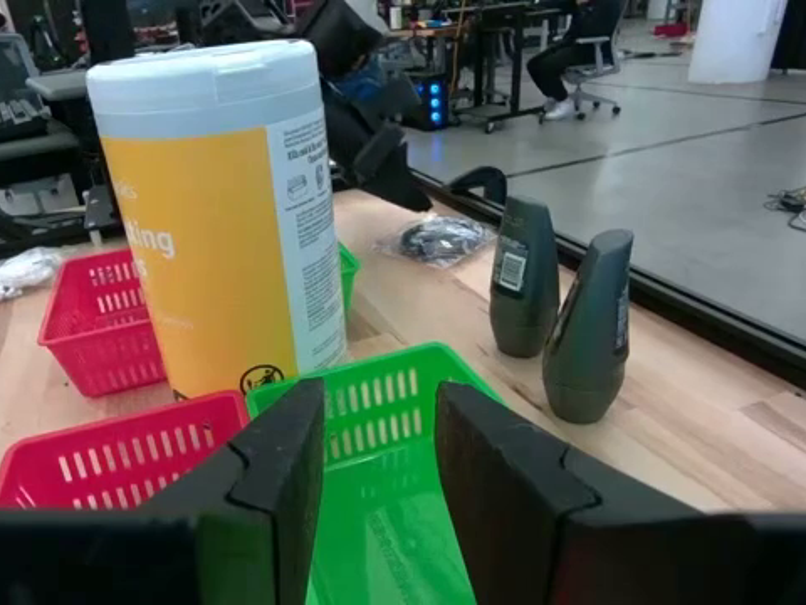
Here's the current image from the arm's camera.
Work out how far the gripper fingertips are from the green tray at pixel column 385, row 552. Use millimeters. Roughly 172 millimeters.
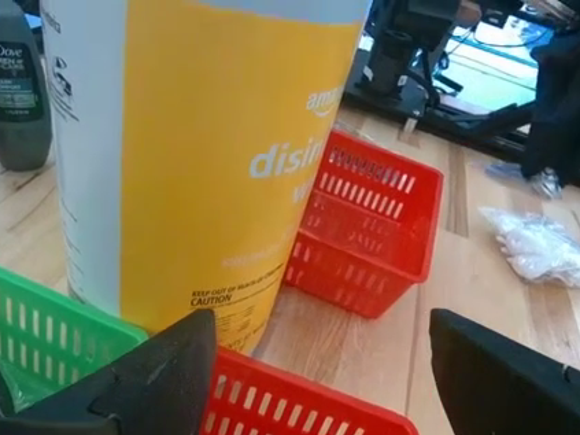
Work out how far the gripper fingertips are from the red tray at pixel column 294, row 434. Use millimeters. Roughly 113 millimeters.
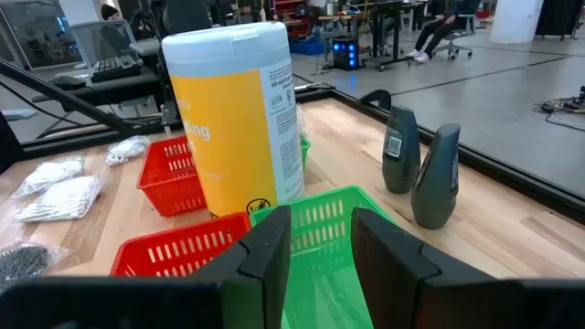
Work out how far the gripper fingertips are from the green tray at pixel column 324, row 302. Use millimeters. Roughly 171 millimeters.
